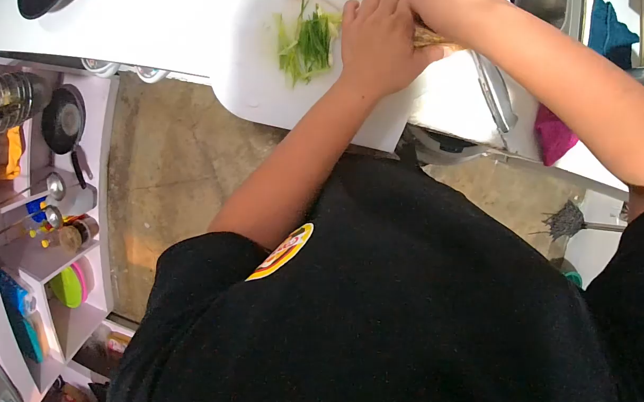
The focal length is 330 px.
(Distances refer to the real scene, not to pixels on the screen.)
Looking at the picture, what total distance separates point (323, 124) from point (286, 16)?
0.163m

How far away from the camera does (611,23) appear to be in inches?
12.76

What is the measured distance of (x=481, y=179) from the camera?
126.5 centimetres

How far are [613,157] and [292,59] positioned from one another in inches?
13.27

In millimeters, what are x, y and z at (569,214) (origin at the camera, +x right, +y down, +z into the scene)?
(1256, 99, 1318)

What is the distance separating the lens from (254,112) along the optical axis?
14.03 inches

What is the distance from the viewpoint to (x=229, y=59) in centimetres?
34.3

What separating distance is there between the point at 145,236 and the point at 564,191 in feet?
6.840

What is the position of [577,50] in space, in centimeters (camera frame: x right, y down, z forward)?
(18.3, -11.0, 16.3)

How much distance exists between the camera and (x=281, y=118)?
0.360 meters

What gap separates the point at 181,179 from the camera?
3.741 feet

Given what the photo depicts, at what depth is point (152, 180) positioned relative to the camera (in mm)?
1166

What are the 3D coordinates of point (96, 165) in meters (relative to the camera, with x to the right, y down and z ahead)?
(-0.977, -0.116, 1.135)

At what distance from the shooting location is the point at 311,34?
34.2 cm

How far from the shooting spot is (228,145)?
113.6 centimetres
